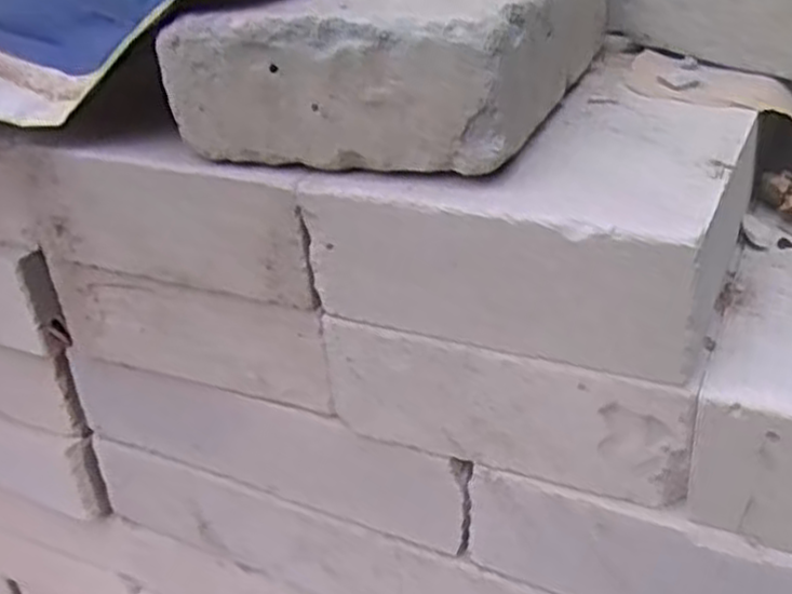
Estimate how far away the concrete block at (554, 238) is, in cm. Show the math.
Endpoints: (297, 200), (749, 200)
Actual size ≈ 25.9 cm
Size in pixels = 749 − 297 = 452 px
Focal length ≈ 850 px
Depth = focal length × actual size / size in pixels = 850 × 25.9 / 452 = 48.7 cm
